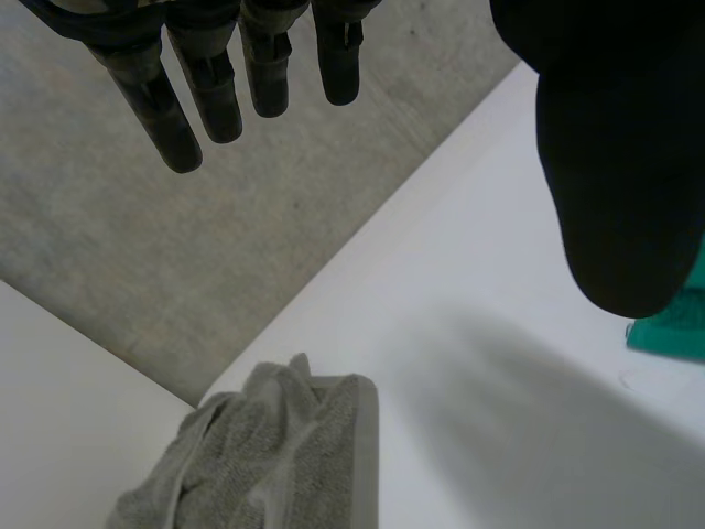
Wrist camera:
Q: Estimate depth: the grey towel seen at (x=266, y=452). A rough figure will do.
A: 33 centimetres.
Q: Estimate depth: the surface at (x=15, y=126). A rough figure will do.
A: 56 centimetres.
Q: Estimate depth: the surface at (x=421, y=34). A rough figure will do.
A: 65 centimetres.
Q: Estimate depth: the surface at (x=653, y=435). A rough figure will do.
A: 18 centimetres.
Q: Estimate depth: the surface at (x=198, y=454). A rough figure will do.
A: 34 centimetres.
